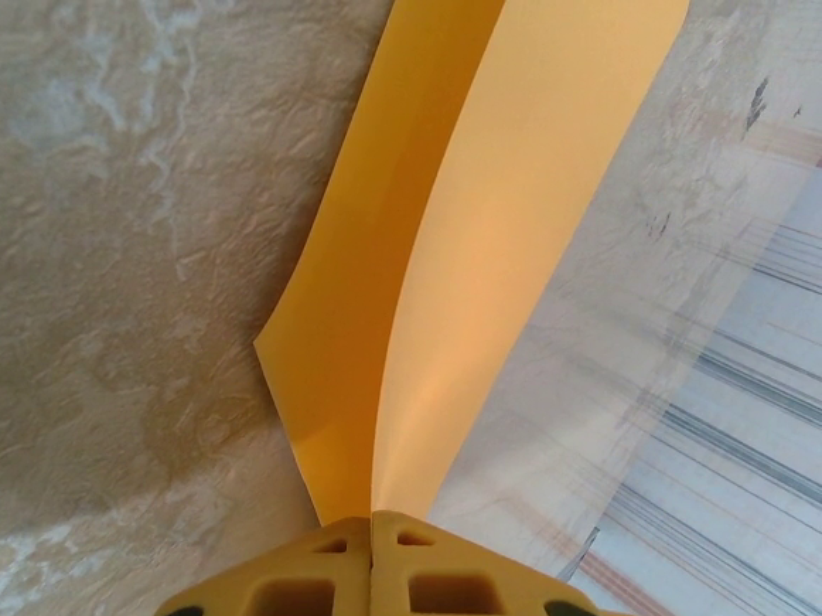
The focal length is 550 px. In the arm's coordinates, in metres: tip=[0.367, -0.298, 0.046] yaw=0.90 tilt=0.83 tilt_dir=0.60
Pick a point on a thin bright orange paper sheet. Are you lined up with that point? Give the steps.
Thin bright orange paper sheet: pixel (497, 109)
Where the gripper would land if lowered vertically: (269, 451)
Gap right in the picture ≈ 0.058 m
Gap up in the picture ≈ 0.054 m
Picture right, in the arm's axes = (cos(yaw), sin(yaw)) = (cos(0.90), sin(0.90)) = (0.622, 0.783)
Picture up, in the arm's axes = (-sin(yaw), cos(yaw)) = (-0.783, 0.622)
Move = gap right × picture right + gap up × picture up = 0.058 × (0.622, 0.783) + 0.054 × (-0.783, 0.622) = (-0.006, 0.079) m
New position = tip + move = (0.367, -0.298) + (-0.006, 0.079) = (0.361, -0.219) m
Length of the move = √((-0.006)² + 0.079²) = 0.079 m
Lined up (within 0.02 m)? 0.079 ≥ 0.02, so no
